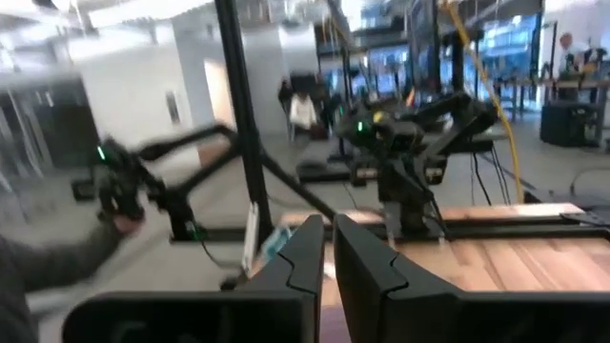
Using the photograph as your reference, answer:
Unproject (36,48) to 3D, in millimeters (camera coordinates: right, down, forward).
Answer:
(-3566, -1678, 4097)

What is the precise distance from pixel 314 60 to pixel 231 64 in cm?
495.1

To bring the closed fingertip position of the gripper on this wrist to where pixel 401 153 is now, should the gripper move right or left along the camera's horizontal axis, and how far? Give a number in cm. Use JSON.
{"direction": "right", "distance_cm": 17.5}

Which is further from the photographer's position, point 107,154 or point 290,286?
point 107,154

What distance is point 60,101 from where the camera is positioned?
4.310m

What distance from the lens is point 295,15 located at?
5.110 meters

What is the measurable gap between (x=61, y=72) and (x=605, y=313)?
5603 mm

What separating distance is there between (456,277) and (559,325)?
1.987 ft

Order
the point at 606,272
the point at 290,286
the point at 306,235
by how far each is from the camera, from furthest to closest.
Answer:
the point at 606,272 → the point at 306,235 → the point at 290,286

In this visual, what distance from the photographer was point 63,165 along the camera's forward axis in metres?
4.437

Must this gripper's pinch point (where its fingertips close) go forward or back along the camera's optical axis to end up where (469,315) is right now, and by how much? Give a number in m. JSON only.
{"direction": "back", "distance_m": 0.070}

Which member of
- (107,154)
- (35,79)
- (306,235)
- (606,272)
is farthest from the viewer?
(35,79)

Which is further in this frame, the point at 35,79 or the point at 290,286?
the point at 35,79

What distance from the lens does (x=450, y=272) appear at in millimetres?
581

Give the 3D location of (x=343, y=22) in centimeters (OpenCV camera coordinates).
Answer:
(66.2, -242.8, 494.2)

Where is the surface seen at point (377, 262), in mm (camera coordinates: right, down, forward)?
(18, 21, 72)

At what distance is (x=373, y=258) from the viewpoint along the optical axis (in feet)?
0.244

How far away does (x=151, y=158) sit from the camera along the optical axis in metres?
0.815

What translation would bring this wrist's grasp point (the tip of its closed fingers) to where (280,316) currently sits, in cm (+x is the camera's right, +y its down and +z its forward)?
(-1.3, -0.2, -7.3)

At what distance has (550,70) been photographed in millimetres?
4442

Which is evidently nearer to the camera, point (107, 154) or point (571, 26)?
point (107, 154)

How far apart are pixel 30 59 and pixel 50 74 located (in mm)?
268

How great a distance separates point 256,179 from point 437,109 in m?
0.427

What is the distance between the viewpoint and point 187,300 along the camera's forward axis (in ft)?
0.116

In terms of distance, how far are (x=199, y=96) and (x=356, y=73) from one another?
8.314 feet

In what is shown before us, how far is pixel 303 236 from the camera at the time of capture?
8.6cm

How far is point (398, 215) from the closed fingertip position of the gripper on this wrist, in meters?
0.715
